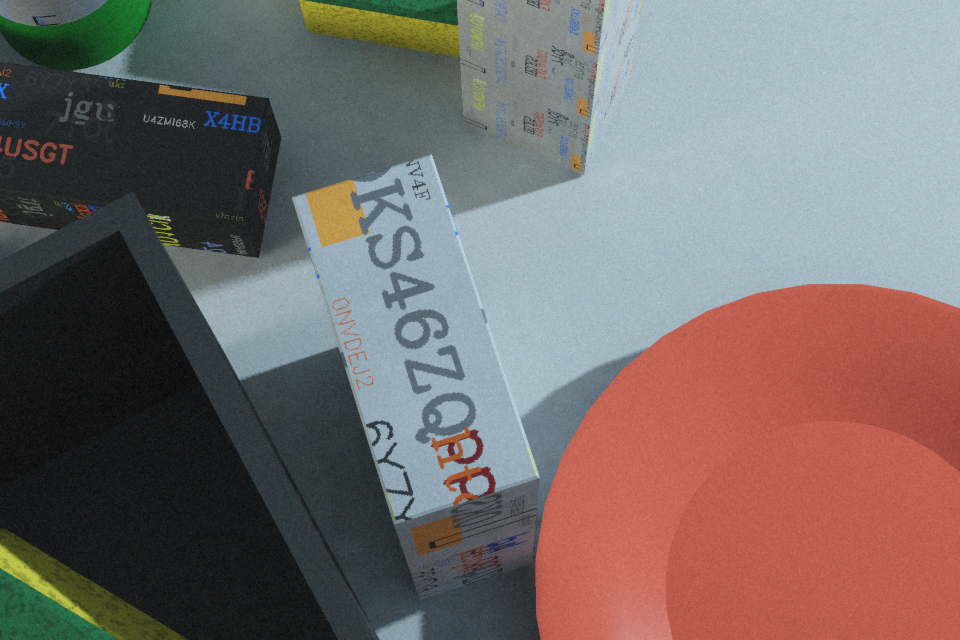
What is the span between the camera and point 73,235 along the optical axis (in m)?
0.520

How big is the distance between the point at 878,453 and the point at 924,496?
0.021 meters

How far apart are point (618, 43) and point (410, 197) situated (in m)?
0.135

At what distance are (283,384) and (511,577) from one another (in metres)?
0.106

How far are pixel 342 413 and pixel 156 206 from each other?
0.097m

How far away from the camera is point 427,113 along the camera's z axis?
27.93 inches

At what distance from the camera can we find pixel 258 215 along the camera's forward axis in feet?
2.236

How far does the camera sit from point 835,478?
668mm

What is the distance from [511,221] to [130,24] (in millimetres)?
158

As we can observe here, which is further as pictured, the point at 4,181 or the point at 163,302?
the point at 4,181

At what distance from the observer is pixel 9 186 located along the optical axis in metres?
0.661

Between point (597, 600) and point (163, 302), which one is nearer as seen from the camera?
point (163, 302)

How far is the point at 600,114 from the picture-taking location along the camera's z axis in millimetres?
669

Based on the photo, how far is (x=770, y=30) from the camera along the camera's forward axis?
0.716 meters

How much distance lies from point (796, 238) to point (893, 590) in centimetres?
13.0

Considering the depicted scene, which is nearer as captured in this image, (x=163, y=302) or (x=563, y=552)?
(x=163, y=302)

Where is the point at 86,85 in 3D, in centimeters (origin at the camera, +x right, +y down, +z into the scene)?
(-13.7, -8.2, 67.1)

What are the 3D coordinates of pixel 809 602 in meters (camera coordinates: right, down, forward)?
(0.112, 0.096, 0.657)

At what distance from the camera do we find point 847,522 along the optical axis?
0.664 m

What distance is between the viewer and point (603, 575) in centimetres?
65.1

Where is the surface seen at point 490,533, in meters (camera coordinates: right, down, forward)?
(0.003, 0.063, 0.571)
